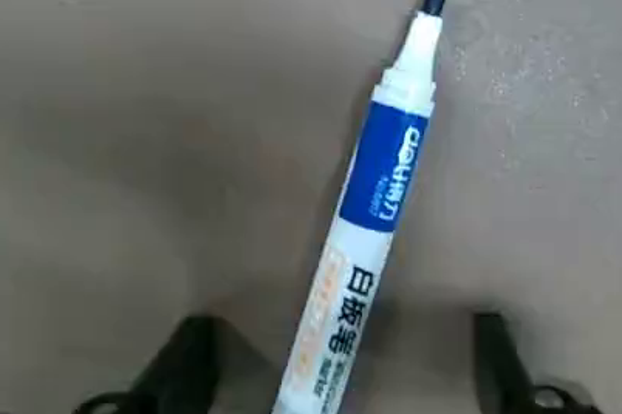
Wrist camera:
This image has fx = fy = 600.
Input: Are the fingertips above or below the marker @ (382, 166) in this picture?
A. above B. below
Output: B.
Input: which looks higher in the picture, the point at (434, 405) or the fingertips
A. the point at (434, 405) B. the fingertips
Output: B.
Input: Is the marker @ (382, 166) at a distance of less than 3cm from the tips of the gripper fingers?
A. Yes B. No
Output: B.
